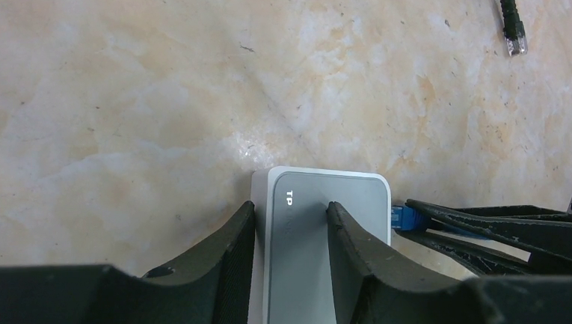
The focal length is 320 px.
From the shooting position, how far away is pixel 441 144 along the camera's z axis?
0.714ft

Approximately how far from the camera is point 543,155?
10.60 inches

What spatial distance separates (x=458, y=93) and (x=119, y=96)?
0.216 meters

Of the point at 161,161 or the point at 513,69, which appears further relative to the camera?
the point at 513,69

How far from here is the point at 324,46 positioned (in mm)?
185

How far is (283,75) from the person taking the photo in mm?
172

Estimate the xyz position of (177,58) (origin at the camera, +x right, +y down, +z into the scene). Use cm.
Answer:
(-5.0, -4.7, 15.0)

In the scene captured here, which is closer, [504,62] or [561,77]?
[504,62]

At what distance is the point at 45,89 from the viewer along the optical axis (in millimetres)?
128

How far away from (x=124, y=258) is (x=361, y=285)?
0.341 ft

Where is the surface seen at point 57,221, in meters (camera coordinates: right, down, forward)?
(-0.089, 0.023, 0.125)

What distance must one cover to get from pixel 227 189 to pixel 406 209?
0.099 m

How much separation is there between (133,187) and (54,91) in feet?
0.157

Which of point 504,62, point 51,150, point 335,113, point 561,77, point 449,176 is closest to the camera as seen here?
point 51,150

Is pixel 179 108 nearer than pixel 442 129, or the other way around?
pixel 179 108

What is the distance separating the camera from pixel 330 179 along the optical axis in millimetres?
151

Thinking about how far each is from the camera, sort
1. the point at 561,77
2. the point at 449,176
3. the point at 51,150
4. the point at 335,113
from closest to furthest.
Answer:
the point at 51,150 → the point at 335,113 → the point at 449,176 → the point at 561,77

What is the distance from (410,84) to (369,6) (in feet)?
0.182

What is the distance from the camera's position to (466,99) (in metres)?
0.232

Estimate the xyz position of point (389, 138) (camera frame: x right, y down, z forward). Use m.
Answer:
(0.064, -0.015, 0.199)

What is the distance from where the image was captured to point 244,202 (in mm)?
148

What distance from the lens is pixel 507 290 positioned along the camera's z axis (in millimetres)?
32

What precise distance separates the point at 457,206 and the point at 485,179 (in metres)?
0.038
